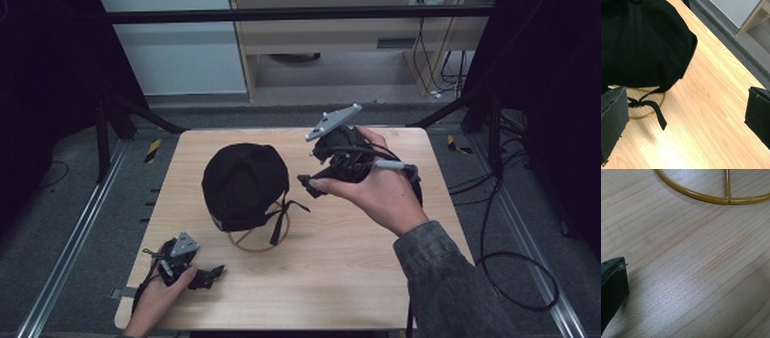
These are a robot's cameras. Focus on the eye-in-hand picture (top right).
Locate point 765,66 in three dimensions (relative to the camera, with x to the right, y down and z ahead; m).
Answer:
(0.724, -0.164, 1.446)

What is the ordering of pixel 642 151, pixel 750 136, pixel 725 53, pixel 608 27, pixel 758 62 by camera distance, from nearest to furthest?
pixel 608 27
pixel 642 151
pixel 750 136
pixel 725 53
pixel 758 62

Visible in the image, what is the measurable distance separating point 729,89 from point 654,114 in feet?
0.788

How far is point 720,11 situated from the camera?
59.40 inches

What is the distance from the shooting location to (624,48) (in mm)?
173

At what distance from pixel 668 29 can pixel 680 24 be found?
0.023 m

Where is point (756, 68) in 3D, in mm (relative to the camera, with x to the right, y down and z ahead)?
(633, -148, 1410)

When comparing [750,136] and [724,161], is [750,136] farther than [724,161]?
Yes

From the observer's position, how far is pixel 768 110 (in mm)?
80

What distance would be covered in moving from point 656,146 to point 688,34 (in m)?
0.254

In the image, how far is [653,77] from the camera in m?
0.202

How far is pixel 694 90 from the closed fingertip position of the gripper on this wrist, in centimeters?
32.9

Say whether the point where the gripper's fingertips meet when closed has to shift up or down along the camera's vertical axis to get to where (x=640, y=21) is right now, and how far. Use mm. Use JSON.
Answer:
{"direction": "up", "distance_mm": 78}

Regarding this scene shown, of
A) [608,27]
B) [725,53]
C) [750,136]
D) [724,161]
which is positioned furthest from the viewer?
[725,53]

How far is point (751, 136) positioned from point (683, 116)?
0.193 m

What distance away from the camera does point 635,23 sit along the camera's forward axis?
16.8 centimetres

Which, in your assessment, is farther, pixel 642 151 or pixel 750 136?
pixel 750 136

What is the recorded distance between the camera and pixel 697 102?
1.401 feet

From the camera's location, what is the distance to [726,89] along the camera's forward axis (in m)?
0.472

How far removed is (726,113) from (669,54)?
0.292m

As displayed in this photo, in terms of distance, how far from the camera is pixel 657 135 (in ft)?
1.172

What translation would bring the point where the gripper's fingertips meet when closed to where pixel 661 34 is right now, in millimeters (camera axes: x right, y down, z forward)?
(-32, -73, 87)

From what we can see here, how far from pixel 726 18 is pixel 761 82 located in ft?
2.252

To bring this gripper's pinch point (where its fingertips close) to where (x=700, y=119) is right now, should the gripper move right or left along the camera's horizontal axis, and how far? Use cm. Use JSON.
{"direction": "right", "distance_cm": 3.9}

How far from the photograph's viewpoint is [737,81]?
500 mm

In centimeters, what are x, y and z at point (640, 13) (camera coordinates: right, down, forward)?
(-5.2, -8.2, 17.0)
